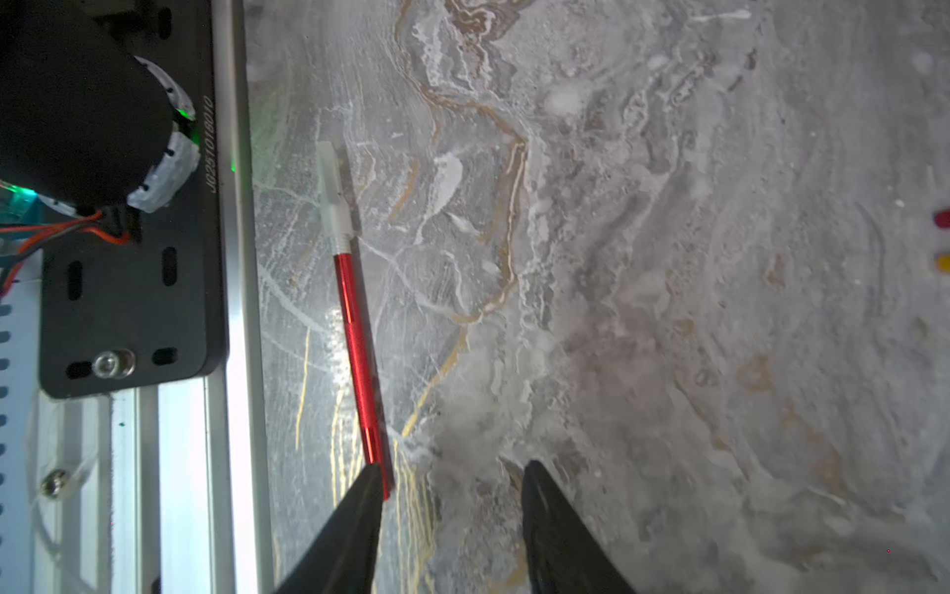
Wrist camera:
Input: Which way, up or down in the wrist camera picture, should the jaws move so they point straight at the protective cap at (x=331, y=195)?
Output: Up.
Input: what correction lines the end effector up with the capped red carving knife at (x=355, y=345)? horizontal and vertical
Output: Left by 44 mm, then up by 7 mm.
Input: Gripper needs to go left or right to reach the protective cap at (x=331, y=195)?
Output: Left.
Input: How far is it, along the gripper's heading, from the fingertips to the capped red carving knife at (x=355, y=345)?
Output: About 53 mm.
